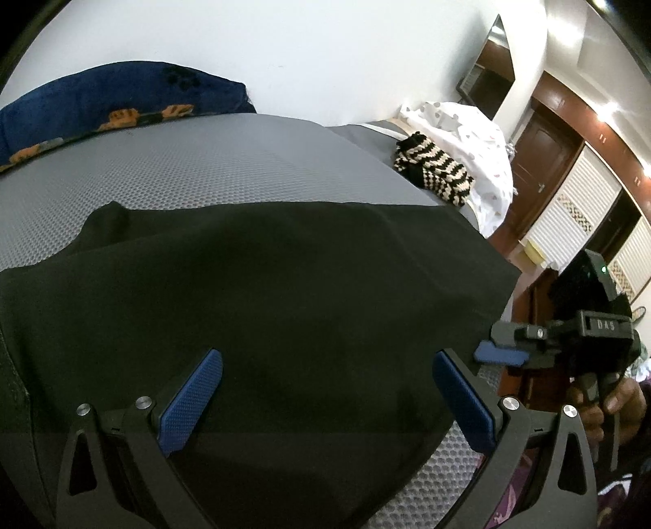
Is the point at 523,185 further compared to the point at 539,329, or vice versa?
the point at 523,185

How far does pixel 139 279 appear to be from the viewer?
0.104 m

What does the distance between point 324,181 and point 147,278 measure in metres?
0.241

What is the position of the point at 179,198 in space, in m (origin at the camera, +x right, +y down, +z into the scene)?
(-0.125, -0.068, 0.181)

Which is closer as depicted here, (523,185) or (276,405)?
(276,405)

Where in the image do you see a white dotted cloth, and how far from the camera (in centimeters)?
[459, 134], 82.2 centimeters

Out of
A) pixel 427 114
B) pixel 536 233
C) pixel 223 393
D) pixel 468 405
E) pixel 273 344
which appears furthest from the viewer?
pixel 536 233

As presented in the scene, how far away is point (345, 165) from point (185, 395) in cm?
38.2

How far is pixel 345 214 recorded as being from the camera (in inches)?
9.14

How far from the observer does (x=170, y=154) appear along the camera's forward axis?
227 mm

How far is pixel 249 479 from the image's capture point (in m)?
0.074

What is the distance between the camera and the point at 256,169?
259 millimetres

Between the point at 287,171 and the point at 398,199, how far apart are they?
166 millimetres

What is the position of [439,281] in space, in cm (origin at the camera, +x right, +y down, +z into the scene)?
(10.7, 0.4, 22.0)

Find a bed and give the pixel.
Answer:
(228, 171)

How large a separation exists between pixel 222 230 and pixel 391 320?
12.6 cm

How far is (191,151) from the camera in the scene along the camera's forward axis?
24.7 cm

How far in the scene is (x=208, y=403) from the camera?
0.297 feet

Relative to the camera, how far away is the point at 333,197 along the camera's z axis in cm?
27.0
